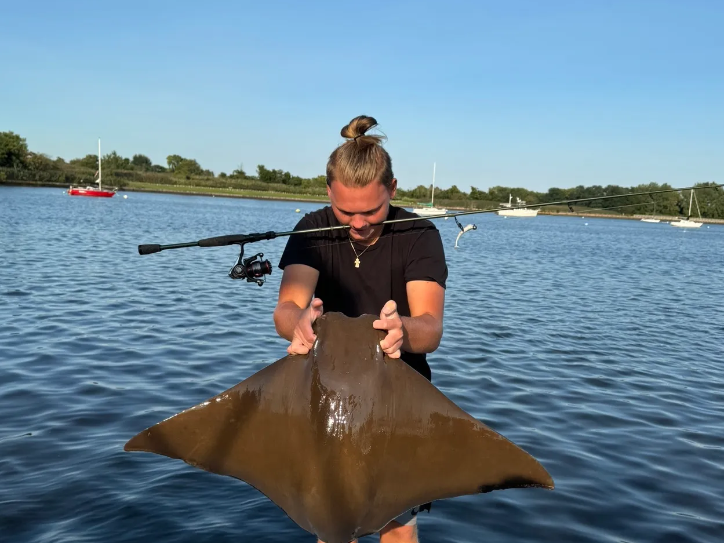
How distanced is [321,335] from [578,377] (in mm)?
8262

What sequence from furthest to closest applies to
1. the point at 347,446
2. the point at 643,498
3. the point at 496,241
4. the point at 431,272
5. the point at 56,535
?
1. the point at 496,241
2. the point at 643,498
3. the point at 56,535
4. the point at 431,272
5. the point at 347,446

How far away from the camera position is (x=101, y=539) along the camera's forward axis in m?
4.71

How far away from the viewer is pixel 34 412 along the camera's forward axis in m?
7.08

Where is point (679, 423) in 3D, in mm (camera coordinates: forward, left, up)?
(8121, -4084, -1960)

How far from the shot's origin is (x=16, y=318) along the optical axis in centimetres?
1164

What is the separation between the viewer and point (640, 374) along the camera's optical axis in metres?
10.6

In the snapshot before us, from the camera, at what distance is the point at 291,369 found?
2.87 meters

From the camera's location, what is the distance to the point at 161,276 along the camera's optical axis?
1824 cm

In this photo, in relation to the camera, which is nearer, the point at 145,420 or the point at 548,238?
the point at 145,420

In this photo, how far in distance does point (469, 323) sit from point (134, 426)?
860cm

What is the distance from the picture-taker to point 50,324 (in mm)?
11340

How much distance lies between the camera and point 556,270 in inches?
1023

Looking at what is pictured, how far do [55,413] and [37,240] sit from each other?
20202 millimetres

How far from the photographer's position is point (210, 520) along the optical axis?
5144 millimetres

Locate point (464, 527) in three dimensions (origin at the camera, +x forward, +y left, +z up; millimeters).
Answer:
(5330, -865, -2160)

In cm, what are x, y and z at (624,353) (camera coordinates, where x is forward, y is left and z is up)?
(1206, -501, -156)

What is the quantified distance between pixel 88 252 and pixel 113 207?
3526cm

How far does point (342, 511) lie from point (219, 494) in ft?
11.0

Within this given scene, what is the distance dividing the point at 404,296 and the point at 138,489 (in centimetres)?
347

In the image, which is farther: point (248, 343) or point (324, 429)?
point (248, 343)

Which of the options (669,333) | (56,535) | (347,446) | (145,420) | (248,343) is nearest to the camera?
(347,446)

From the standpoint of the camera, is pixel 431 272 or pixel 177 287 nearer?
pixel 431 272
